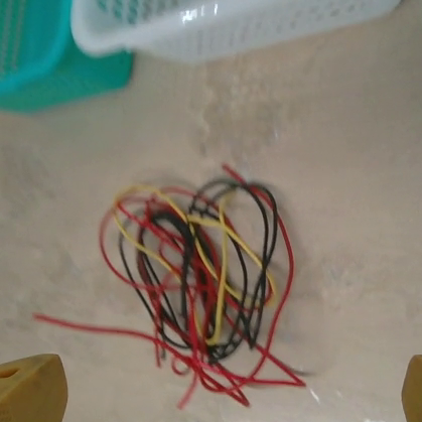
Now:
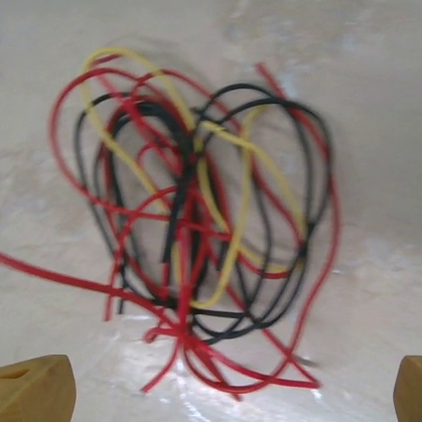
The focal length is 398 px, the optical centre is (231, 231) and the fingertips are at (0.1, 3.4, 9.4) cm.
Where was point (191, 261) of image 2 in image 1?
[204, 312]
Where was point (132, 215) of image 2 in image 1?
[161, 289]
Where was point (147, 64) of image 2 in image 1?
[151, 189]
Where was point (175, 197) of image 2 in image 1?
[183, 268]
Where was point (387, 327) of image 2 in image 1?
[354, 331]
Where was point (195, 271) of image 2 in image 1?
[206, 318]
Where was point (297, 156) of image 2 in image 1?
[260, 220]
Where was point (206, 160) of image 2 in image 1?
[200, 238]
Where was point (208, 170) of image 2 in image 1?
[202, 244]
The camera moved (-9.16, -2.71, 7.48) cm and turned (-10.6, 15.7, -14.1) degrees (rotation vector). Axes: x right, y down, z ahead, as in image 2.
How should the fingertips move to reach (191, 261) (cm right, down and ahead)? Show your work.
In image 1: (204, 312)
Lens distortion: small
Without the rotation = (204, 312) rotated by (10.6, -15.7, 14.1) degrees = (81, 217)
Disparity in x = 81 - 191 = -110 px
Pixels from centre = 81 - 231 = -150 px
Depth = (focal length × move right - pixels from centre × move ahead) / disparity = (398 × (-9.16) - (-150) × 7.48) / (-110) = (-3645.68 - (-1122)) / (-110) = -2523.68 / (-110) = 22.9 cm
Right of the camera = (x - centre x) × depth / focal length = (191 - 231) × 22.9 / 398 = -2.3 cm
Down from the camera = (y - centre y) × depth / focal length = (261 - 231) × 22.9 / 398 = 1.7 cm
Offset = (right, down, depth) - fingertips = (-2.3, 1.7, 22.9) - (0.1, 3.4, 9.4) = (-2.4, -1.7, 13.5) cm
Between the fingers? no
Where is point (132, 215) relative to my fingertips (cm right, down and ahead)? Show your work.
In image 1: (161, 289)
Lens distortion: small
Without the rotation = (161, 289) rotated by (10.6, -15.7, 14.1) degrees = (37, 182)
Disparity in x = 37 - 132 = -95 px
Pixels from centre = 37 - 231 = -194 px
Depth = (focal length × move right - pixels from centre × move ahead) / disparity = (398 × (-9.16) - (-194) × 7.48) / (-95) = (-3645.68 - (-1451.12)) / (-95) = -2194.56 / (-95) = 23.1 cm
Right of the camera = (x - centre x) × depth / focal length = (132 - 231) × 23.1 / 398 = -5.7 cm
Down from the camera = (y - centre y) × depth / focal length = (215 - 231) × 23.1 / 398 = -0.9 cm
Offset = (right, down, depth) - fingertips = (-5.7, -0.9, 23.1) - (0.1, 3.4, 9.4) = (-5.8, -4.3, 13.7) cm
Between the fingers? no
